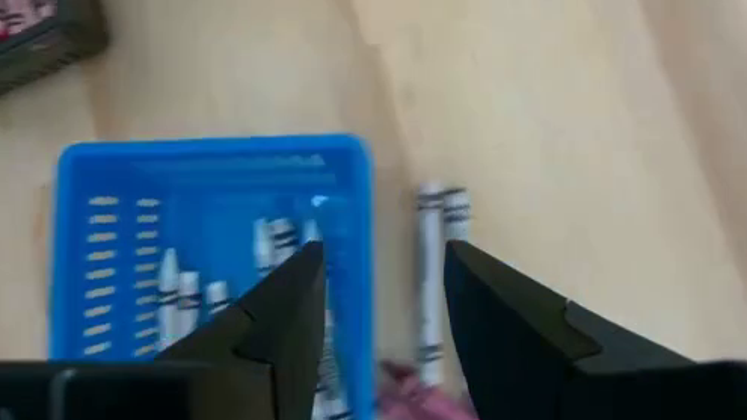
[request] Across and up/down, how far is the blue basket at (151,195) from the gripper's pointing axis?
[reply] 3.6 in left, then 1.0 in down
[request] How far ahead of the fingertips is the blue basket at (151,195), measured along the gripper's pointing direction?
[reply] approximately 3.7 in
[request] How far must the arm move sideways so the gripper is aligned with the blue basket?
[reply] 3.6 in left
